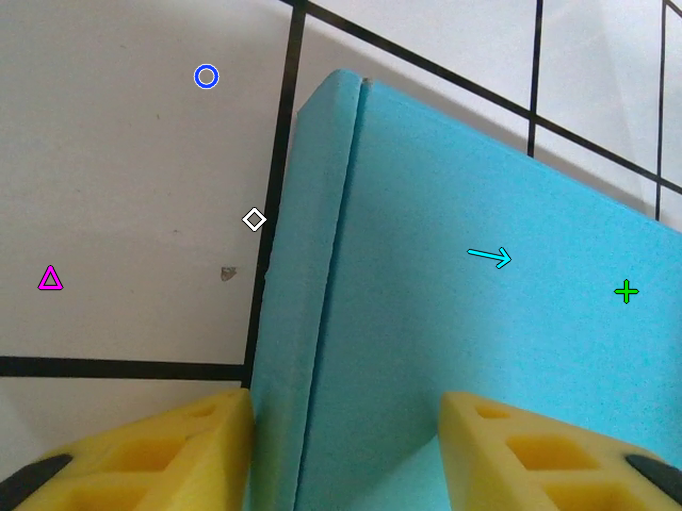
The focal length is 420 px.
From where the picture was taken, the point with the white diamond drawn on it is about 0.106 m away.
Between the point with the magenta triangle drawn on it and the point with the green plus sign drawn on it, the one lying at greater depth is the point with the green plus sign drawn on it.
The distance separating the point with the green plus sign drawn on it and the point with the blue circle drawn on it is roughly 0.150 m.
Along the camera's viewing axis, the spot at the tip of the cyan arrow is 0.115 m out.
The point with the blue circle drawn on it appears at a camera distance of 0.102 m.
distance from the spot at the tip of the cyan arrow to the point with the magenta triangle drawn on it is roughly 0.109 m
